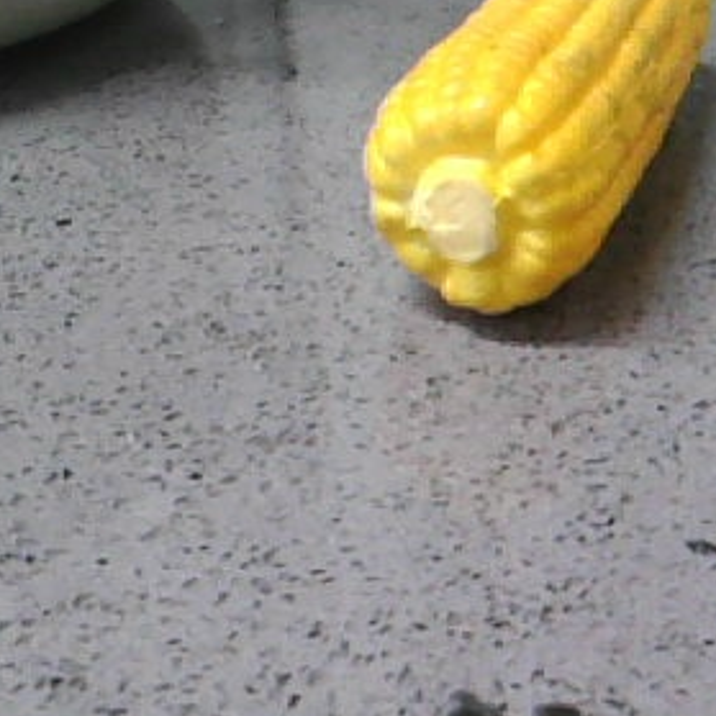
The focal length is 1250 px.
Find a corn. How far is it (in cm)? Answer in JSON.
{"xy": [542, 109], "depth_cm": 23.0}
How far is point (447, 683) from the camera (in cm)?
17.4
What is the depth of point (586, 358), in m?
0.243
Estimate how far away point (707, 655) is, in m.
0.181
